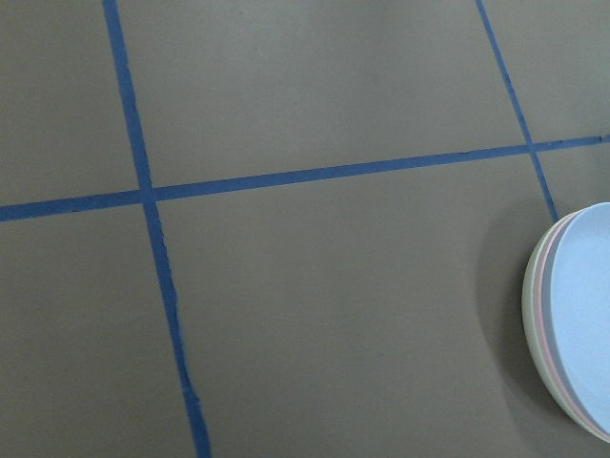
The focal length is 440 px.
Question: what is distance of pixel column 254, row 393 to the camera
Answer: 31.1 centimeters.

Question: Camera distance of pixel column 156, row 363?
Answer: 29.9 centimeters.

Question: what depth is pixel column 161, row 282 at
Answer: 31.4 centimeters.

Question: How far is pixel column 301, row 306 from me, looking through this camera?
Answer: 33.8 centimeters.

Question: Where along the depth axis is pixel column 254, row 238, counting from the camera?
Answer: 34.2 centimeters.

Question: Taking pixel column 319, row 312 as the closer one, how much farther is pixel column 478, row 187?
Answer: 7.5 centimeters.

Question: What's the distance between pixel column 478, row 187 and pixel column 161, row 282?
Answer: 29.4 centimeters.

